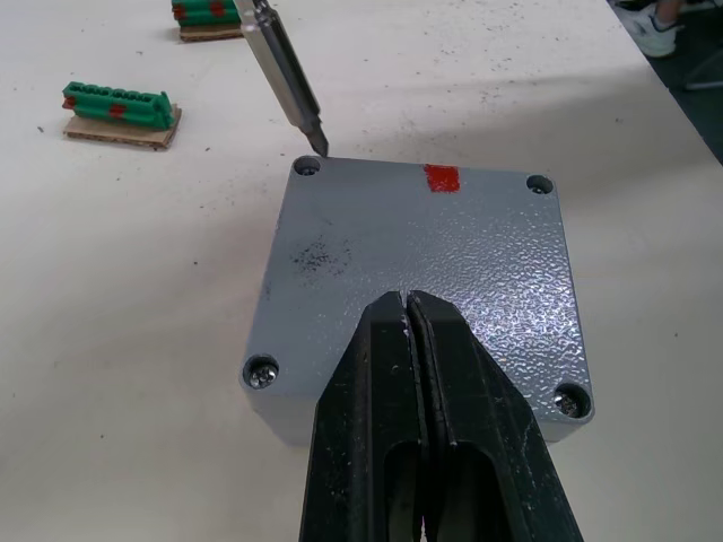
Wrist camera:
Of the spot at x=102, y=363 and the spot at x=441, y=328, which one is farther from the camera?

the spot at x=102, y=363

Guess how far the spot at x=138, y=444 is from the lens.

143 millimeters

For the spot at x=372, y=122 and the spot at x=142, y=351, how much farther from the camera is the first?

66 millimeters

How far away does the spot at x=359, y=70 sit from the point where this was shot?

248 millimeters

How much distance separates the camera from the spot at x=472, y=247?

115 millimeters

